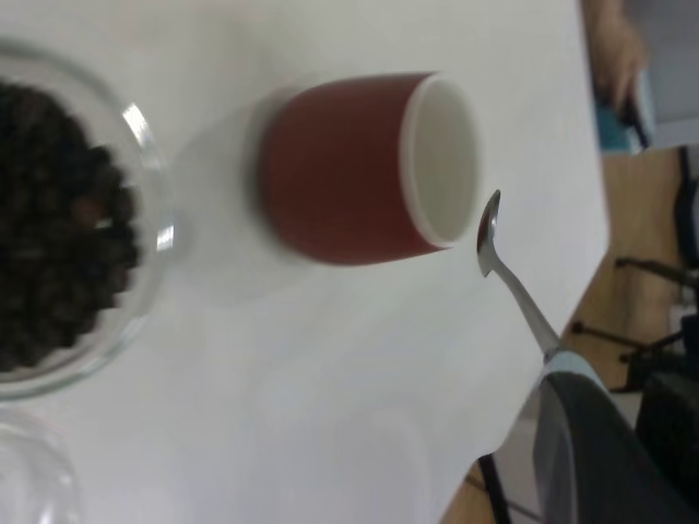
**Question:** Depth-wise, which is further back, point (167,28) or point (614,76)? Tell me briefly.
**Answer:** Point (614,76) is further away.

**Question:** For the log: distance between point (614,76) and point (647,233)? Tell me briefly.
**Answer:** Best guess: 335.1 centimeters.

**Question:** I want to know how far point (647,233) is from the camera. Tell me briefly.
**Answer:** 413.1 centimeters or so.

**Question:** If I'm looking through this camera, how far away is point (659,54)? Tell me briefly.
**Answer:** Maybe 149.5 centimeters.

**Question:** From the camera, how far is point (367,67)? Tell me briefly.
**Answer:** 42.0 centimeters.

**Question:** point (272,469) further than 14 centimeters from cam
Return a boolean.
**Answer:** true

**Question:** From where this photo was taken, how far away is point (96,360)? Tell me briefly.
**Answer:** Estimated at 18.6 centimeters.

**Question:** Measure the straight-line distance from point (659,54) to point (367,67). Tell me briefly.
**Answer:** Roughly 131.0 centimeters in a straight line.

